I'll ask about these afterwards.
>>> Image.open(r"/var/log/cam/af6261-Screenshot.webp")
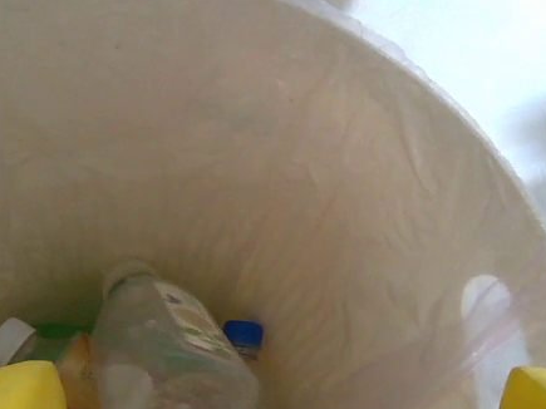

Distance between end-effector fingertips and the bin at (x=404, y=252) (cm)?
Close to 15.2 cm.
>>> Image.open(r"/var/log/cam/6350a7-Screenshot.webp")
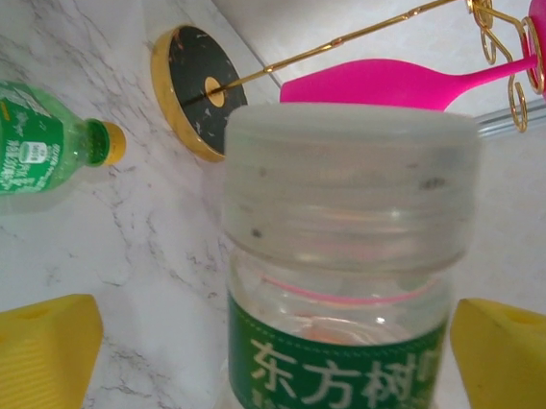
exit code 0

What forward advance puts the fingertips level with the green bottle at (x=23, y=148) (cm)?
It's 10.0 cm.
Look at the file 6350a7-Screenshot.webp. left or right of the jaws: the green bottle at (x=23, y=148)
Left for the green bottle at (x=23, y=148).
